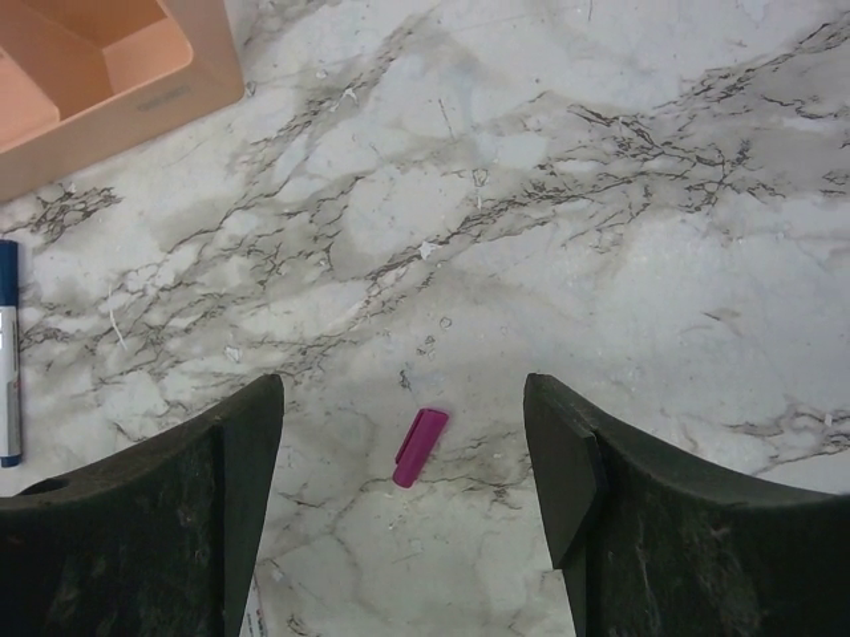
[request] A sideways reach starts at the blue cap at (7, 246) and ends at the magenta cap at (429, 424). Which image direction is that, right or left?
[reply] Right
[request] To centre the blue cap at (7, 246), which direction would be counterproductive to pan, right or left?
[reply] Right
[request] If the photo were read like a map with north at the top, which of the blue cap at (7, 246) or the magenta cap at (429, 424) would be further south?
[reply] The magenta cap
